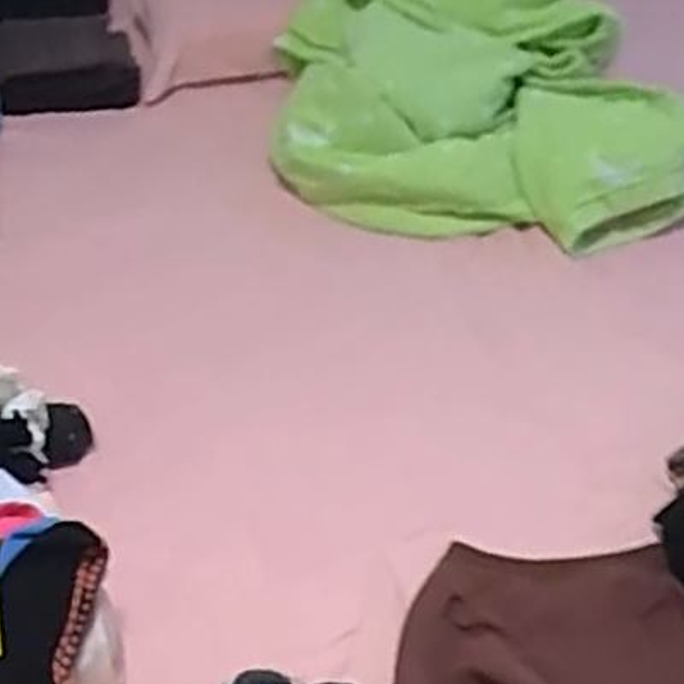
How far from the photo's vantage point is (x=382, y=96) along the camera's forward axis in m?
1.450

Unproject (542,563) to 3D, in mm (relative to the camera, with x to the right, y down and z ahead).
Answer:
(198, 218, 1004)

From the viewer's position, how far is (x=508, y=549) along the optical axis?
1.014 metres

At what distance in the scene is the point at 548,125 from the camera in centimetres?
144.5

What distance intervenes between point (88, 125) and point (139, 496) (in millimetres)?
911

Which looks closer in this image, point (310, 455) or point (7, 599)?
point (7, 599)

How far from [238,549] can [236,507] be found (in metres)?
0.050

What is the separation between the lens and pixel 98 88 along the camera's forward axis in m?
1.707

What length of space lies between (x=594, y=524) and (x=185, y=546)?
415 mm

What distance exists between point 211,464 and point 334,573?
19.4cm

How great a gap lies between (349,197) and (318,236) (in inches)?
3.35

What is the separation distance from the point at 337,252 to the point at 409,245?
110 mm

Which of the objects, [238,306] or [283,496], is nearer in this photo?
[283,496]

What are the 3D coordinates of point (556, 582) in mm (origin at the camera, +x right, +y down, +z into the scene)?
(208, 232, 984)

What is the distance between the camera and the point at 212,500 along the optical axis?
1.077 metres

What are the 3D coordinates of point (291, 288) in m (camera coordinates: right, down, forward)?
(-0.076, -0.081, 1.579)

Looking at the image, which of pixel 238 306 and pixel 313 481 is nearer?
pixel 313 481

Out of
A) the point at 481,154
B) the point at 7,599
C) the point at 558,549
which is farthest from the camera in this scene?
the point at 481,154

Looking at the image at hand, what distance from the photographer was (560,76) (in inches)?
59.50

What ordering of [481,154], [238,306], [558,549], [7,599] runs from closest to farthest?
[7,599] → [558,549] → [481,154] → [238,306]

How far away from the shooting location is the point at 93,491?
1.067 m

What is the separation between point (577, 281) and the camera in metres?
1.336

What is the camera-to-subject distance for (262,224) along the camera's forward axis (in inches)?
61.71
